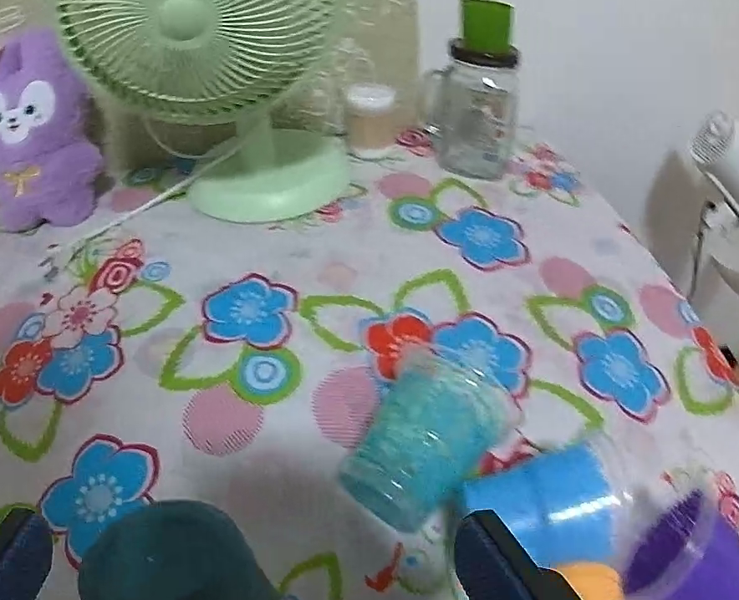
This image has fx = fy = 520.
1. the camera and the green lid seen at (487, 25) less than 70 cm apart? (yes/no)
yes
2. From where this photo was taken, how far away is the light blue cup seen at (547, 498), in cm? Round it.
22 cm, roughly.
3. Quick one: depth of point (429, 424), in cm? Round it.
The depth is 25 cm.
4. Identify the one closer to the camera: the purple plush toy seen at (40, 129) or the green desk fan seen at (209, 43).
The green desk fan, by the look of it.
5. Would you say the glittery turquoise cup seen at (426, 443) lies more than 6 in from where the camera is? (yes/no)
yes
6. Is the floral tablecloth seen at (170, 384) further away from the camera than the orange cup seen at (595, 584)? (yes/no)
yes
